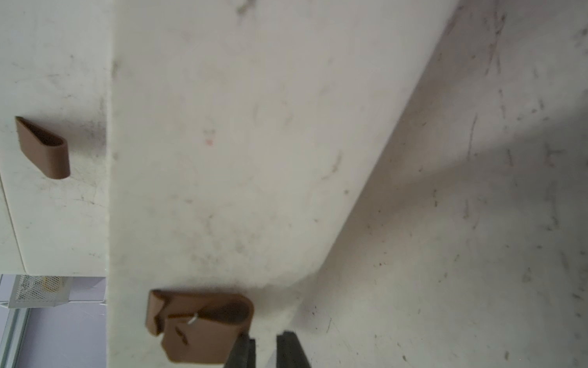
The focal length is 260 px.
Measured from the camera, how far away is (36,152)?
0.131 metres

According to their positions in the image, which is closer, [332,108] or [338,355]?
[332,108]

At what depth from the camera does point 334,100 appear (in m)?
0.067

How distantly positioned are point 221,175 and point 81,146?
139 millimetres

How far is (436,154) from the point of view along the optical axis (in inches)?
6.24

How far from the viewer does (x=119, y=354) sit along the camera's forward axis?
0.103 metres

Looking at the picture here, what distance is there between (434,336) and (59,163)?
22.0cm

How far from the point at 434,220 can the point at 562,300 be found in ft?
0.182

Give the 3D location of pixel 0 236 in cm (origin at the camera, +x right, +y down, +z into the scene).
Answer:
(-21.4, 3.6, 16.5)

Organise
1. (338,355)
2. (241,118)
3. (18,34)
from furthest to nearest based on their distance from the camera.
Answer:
(338,355)
(18,34)
(241,118)

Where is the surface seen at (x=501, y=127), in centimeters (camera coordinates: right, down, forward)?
(9.3, -2.3, 13.4)

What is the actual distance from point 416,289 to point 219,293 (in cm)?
11.4

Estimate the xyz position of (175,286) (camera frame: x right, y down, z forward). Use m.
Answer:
(-0.045, 0.036, 0.092)

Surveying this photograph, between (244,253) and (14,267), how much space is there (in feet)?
0.746

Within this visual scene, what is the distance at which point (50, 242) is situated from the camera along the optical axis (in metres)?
0.179

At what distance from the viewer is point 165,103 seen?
58 mm

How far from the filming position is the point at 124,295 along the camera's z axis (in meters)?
0.087

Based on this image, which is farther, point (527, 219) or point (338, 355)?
point (338, 355)

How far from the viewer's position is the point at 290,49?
5.9 cm

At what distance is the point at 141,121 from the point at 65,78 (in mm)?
122

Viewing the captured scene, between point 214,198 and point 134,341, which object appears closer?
point 214,198

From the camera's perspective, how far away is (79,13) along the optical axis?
12.2 centimetres

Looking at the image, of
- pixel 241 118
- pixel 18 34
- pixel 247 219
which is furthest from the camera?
pixel 18 34
